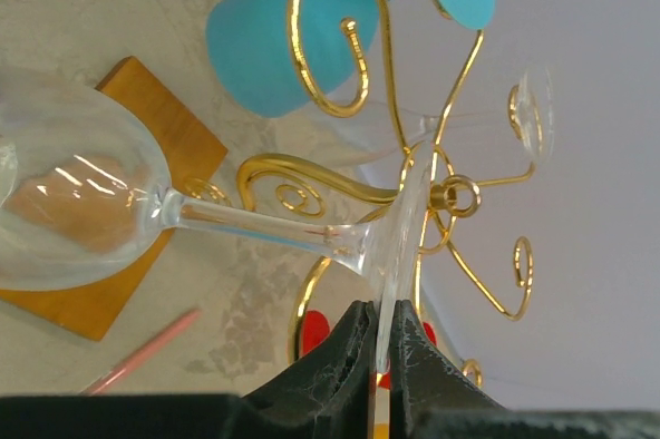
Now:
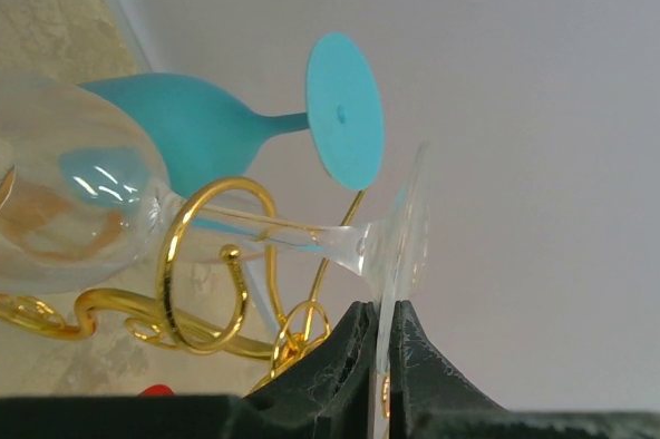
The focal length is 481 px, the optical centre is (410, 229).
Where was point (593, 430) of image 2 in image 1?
on the gripper
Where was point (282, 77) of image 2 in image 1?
[400, 3]
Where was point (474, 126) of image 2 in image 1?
[600, 13]
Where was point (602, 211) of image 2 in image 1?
out of view
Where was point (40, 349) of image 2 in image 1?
[219, 266]
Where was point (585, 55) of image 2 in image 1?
out of view
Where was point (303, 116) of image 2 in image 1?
out of view
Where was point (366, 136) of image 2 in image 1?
out of view
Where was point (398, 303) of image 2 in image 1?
on the gripper
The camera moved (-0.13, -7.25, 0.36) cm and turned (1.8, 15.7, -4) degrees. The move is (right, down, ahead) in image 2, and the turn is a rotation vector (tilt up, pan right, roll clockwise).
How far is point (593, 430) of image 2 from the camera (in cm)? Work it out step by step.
Same point in image 1: it moves with the camera, so can't triangulate
Estimated depth: about 3.2 cm
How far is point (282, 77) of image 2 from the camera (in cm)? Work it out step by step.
Same point in image 1: (400, 3)
Lens distortion: small
Without the rotation = (400, 3) rotated by (-1.8, -15.7, 4) degrees = (281, 8)
Disparity in y = 8 - 77 = -69 px
Pixels from centre = 8 - 229 = -221 px
Depth = (focal length * move down - pixels from centre * move ahead) / disparity = (481 * (-7.25) - (-221) * 0.36) / (-69) = (-3487.25 - (-79.56)) / (-69) = -3407.69 / (-69) = 49.4 cm
